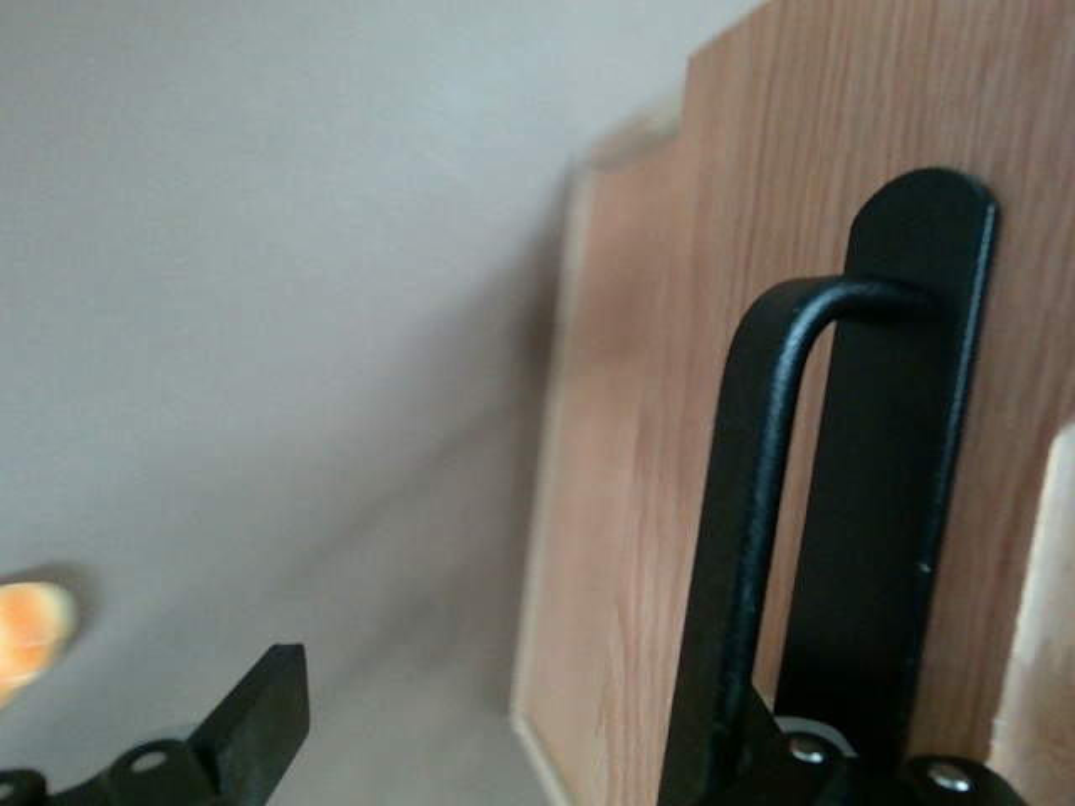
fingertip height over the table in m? The drop is 0.18 m.
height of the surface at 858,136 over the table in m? It's 0.22 m up.
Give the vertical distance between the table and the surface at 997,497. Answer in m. Its height is 0.26 m.
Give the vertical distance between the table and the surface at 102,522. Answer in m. Its height is 0.00 m.
